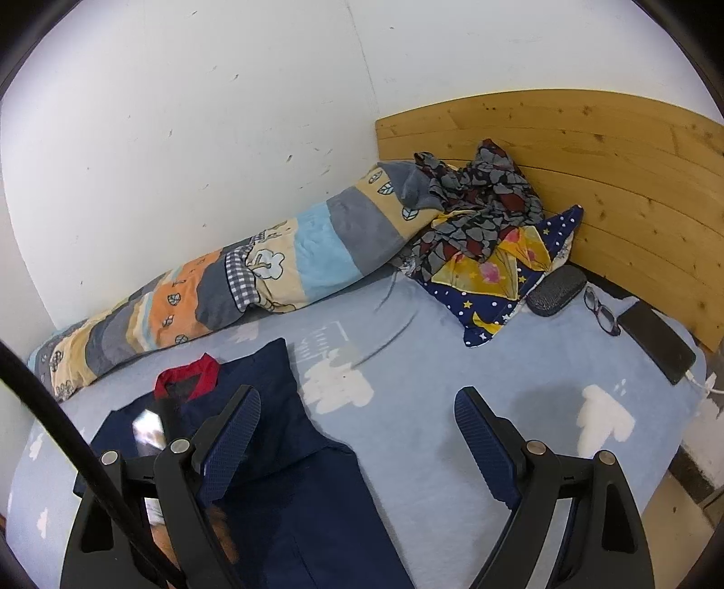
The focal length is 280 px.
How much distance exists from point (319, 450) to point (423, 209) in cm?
50.4

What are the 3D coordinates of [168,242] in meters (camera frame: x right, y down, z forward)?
(-0.820, -0.302, 0.979)

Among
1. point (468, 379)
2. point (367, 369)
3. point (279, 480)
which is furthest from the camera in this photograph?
point (367, 369)

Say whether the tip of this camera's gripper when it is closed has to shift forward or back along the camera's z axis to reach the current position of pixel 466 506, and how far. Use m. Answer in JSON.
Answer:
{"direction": "forward", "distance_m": 0.095}

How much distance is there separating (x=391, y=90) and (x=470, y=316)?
1102 millimetres

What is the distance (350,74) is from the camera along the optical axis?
912 mm

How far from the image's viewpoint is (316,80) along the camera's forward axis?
88.7cm

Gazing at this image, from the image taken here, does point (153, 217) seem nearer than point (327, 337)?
No

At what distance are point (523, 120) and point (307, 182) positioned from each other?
89.9cm

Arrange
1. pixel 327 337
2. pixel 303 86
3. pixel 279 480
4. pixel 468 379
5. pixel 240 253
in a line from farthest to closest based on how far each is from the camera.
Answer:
pixel 303 86, pixel 240 253, pixel 327 337, pixel 468 379, pixel 279 480

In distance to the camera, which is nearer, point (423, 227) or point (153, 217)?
point (423, 227)

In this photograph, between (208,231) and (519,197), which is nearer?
(519,197)

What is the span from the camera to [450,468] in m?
0.269

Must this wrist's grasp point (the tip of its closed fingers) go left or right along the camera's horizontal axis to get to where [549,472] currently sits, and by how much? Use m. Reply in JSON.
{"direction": "right", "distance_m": 0.052}

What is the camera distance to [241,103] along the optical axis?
832 millimetres

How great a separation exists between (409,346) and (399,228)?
10.75 inches

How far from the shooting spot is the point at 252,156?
96.4 centimetres

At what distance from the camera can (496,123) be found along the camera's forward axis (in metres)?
0.521

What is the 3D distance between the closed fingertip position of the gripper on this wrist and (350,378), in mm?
308

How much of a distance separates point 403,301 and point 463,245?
0.559 feet

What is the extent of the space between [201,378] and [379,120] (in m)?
1.188

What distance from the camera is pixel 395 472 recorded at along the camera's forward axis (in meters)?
0.283

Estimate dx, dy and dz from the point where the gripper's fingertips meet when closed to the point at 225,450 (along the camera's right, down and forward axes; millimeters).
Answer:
(-44, 8, -55)

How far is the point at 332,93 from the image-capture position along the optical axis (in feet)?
3.081

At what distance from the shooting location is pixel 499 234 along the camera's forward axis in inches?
18.26

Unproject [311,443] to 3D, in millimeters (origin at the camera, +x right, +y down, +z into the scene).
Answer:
(-60, 169, 328)

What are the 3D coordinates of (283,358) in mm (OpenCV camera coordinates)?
(-130, 80, 476)
